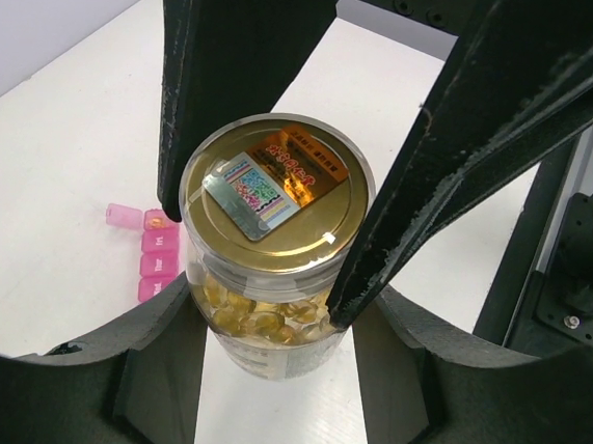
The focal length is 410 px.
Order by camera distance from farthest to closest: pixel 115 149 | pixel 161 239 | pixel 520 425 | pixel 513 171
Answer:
pixel 115 149, pixel 161 239, pixel 513 171, pixel 520 425

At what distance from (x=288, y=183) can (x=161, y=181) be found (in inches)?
1.33

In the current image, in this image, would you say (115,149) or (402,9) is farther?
(115,149)

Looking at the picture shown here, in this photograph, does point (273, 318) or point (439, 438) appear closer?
point (439, 438)

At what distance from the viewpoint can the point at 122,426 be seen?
0.216ft

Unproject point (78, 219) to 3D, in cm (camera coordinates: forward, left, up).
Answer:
(47.9, 26.1, 0.3)

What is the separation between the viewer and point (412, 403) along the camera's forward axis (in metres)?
0.07

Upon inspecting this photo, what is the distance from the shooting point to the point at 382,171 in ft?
1.76

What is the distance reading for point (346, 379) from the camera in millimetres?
405

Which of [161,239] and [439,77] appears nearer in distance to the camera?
[439,77]

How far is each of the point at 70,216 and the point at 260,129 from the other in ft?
1.54

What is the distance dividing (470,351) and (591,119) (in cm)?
5.8

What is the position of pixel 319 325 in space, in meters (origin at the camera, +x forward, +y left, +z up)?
(0.101, -0.006, -0.025)

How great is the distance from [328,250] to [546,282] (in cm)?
48.0

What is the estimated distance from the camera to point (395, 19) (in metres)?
0.70

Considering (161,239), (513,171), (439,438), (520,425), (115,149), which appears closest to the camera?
(520,425)

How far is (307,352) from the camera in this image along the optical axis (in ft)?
0.35

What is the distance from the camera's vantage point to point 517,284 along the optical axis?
0.47 metres

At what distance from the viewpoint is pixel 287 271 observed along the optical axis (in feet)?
0.24

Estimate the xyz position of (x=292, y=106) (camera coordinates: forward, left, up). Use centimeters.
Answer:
(59.0, 0.6, 16.7)

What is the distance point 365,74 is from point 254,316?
0.60 meters

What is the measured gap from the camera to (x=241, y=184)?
8.3 centimetres
